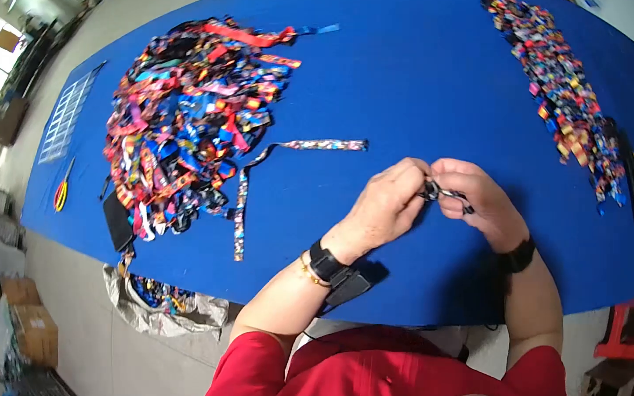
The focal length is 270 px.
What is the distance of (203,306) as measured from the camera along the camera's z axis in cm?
101.5

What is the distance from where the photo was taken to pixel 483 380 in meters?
0.220

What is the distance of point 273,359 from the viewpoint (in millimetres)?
310

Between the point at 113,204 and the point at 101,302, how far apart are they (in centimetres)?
137.6

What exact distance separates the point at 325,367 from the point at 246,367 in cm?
9.5

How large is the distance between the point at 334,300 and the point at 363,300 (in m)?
0.080

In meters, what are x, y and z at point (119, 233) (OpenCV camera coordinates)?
(-0.479, 0.086, 0.525)

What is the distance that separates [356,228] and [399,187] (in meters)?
0.075

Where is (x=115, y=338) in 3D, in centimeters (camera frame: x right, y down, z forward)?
(-139.8, 99.7, 130.9)

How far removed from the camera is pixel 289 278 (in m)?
0.358

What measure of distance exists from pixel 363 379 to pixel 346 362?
0.122 ft

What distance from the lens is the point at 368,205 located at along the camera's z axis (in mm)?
321

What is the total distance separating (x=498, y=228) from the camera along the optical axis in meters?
0.296

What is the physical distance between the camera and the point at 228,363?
286mm

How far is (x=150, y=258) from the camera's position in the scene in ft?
1.660

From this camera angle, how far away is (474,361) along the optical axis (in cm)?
83.8

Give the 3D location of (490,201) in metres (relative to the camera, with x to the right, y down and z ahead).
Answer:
(0.219, 0.004, 0.289)
